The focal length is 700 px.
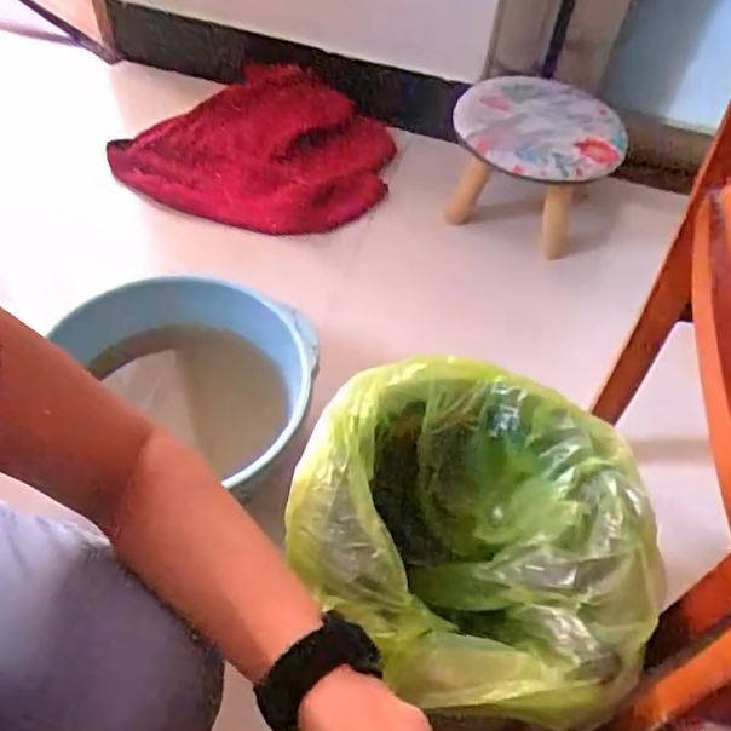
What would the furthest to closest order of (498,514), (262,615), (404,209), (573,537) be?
(404,209)
(498,514)
(573,537)
(262,615)

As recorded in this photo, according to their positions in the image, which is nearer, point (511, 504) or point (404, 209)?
point (511, 504)

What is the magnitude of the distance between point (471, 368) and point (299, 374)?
32.3 centimetres

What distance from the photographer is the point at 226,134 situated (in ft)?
3.956

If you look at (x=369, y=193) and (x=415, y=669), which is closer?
(x=415, y=669)

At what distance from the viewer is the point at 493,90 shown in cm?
107.6

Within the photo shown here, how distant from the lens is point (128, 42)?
55.26 inches

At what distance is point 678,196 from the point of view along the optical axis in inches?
49.02

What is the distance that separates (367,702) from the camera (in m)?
0.301

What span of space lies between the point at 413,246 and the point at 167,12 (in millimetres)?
717

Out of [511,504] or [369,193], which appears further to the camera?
[369,193]

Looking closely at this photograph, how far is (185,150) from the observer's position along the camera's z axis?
3.915 feet

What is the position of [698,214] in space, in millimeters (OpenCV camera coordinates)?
(275, -124, 575)

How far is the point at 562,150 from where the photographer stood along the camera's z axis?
3.357 feet

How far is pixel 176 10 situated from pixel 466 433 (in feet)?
4.037

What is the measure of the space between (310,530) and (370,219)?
807 millimetres

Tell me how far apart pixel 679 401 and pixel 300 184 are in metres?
0.705

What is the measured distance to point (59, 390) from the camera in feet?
1.126

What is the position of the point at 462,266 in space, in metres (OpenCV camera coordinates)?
(0.161, -0.163, 1.154)

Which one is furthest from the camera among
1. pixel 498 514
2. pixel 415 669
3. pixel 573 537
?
pixel 498 514

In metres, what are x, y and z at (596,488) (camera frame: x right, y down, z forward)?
(0.160, 0.085, 0.482)

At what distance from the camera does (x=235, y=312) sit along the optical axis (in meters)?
0.815

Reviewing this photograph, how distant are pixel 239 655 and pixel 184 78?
1.279 m
